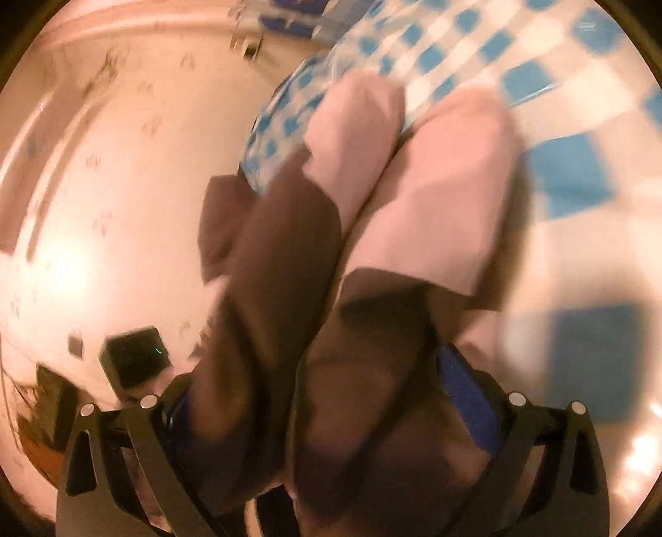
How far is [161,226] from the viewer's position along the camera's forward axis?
83.5 centimetres

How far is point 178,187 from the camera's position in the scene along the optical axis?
2.922ft

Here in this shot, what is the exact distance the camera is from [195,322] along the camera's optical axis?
0.82m

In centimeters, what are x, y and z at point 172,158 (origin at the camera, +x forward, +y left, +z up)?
(90.0, 70.6, 52.6)

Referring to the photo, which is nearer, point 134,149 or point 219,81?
point 134,149

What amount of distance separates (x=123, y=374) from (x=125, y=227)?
0.92 metres

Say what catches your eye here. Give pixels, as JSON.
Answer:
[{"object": "pale wall", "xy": [104, 207]}, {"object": "garment", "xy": [372, 256]}]

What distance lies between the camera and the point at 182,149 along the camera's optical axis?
92.4 centimetres

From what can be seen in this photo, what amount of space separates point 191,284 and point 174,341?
0.22 m

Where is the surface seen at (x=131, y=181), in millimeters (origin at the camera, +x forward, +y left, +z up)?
(803, 858, 408)

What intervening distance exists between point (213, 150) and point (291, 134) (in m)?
0.53

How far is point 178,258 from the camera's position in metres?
0.84

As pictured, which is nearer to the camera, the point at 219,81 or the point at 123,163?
the point at 123,163

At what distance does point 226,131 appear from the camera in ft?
3.35

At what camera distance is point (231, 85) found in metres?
1.05

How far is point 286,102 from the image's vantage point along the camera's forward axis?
0.67m

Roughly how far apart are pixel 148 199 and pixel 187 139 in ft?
1.16
